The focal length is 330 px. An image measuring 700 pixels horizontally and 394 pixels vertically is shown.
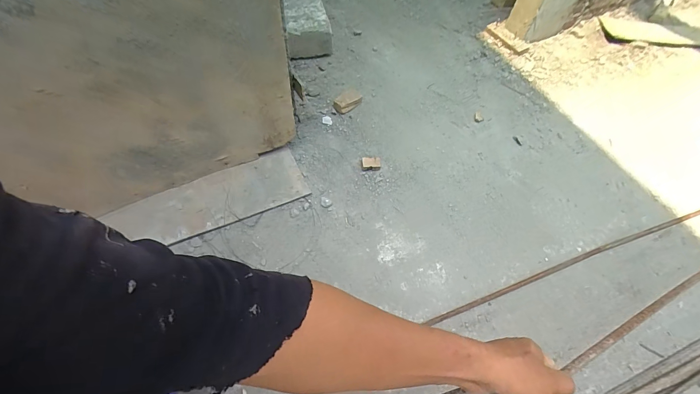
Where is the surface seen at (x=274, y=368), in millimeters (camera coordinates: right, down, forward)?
(-59, 135, 261)

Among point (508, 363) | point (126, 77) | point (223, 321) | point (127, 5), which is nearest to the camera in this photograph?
point (223, 321)

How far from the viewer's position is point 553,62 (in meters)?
1.23

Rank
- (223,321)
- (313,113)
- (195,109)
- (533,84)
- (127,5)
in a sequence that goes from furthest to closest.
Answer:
1. (533,84)
2. (313,113)
3. (195,109)
4. (127,5)
5. (223,321)

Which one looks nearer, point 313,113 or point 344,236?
point 344,236

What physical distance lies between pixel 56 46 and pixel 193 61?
20.0 centimetres

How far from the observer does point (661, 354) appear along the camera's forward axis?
694 mm

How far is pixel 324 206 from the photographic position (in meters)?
0.86

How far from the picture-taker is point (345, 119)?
103.3 centimetres

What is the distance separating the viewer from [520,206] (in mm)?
890

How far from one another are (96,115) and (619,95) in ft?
4.94

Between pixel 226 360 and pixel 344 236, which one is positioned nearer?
pixel 226 360

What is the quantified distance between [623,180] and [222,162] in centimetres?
112.3

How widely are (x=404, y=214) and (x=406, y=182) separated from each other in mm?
104

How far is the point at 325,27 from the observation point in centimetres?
113.2

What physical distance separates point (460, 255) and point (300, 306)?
0.62 metres

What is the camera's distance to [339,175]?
91.6 cm

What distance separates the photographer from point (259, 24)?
65.6cm

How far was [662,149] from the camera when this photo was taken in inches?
39.74

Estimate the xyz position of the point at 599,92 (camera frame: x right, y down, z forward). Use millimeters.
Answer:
(858, -361, 1138)

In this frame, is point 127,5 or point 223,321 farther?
point 127,5

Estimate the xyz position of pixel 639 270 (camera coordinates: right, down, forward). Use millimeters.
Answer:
(706, 180, 808)

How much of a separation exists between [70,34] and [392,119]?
77.7cm
